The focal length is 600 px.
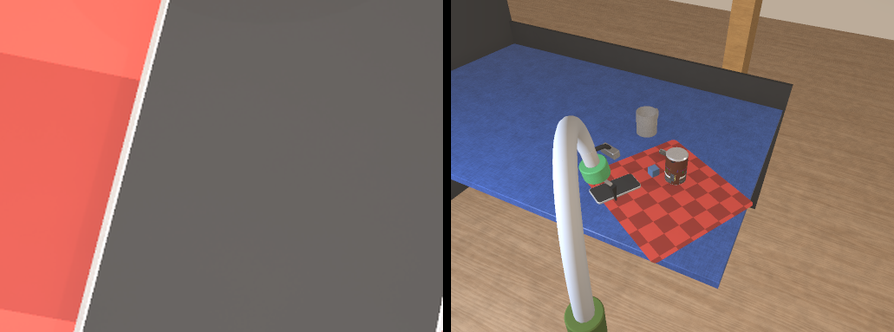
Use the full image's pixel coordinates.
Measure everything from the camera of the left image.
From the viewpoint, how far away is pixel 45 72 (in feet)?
0.457

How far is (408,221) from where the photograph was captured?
0.127m

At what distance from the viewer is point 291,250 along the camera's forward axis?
0.127m

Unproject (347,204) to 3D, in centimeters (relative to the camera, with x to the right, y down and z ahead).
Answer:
(2.7, 0.8, 12.8)

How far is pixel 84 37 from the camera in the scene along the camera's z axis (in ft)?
0.459

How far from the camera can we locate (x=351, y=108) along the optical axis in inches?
5.08

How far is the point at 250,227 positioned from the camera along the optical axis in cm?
12.8

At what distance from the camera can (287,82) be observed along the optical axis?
130 mm

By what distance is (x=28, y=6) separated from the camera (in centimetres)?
14.1

